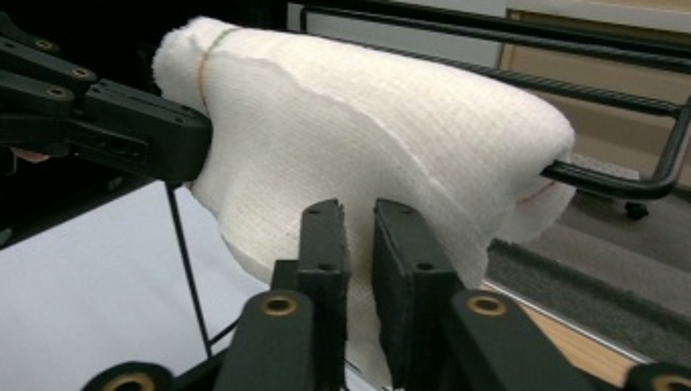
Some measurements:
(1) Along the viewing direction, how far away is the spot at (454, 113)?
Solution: Around 4 in.
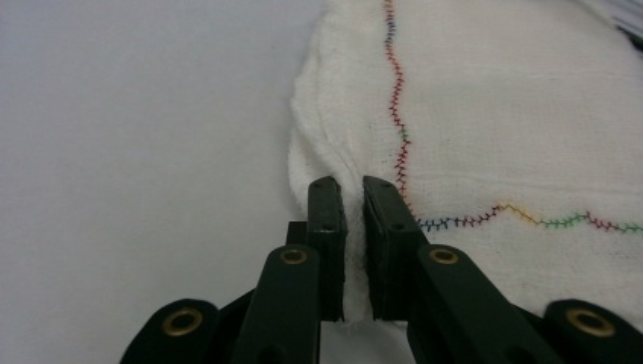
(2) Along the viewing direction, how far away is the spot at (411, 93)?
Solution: Around 4 in.
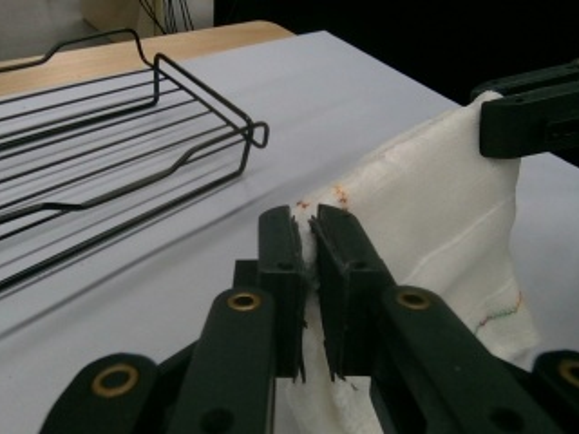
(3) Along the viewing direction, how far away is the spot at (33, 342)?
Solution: Around 7 in.
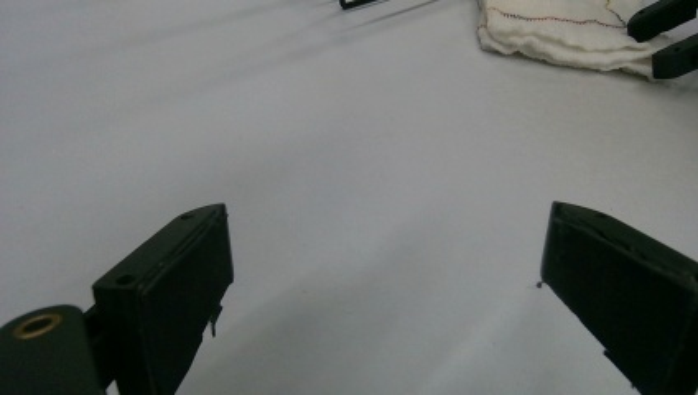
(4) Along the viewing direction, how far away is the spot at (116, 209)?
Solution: Around 6 in.
